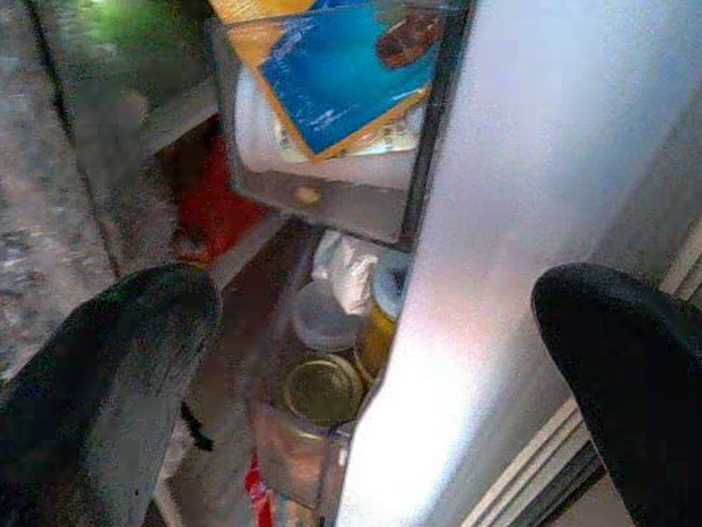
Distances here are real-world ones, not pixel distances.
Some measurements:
Say how far pixel 555,50 is from pixel 693,374. Roughly is fine. Reply in plain English.
Just about 6 cm.
Of pixel 203,326 and pixel 693,374, which lies nearer to the camera? Reply in plain English.
Pixel 693,374 sits closer.
Pixel 561,212 — depth? Roughly is fine. Reply in plain English.
Roughly 11 cm.
Depth of pixel 623,323 from the viewer? Roughly is fine. Reply in plain English.
I'd say 8 cm.
Let me check the distance from pixel 597,405 to pixel 561,212. Roughly is fine. Reply in plain English.
Straight line: 4 cm.
Is pixel 38,385 less than 8.1 cm from the camera? Answer yes or no.
yes
Looking at this photo, what's the depth of pixel 555,50? Roughly is fine. Reply in plain English.
Depth: 9 cm.
From where this photo was taken, how far away is pixel 597,405? Roughly is fine. Reply in plain English.
I'd say 9 cm.
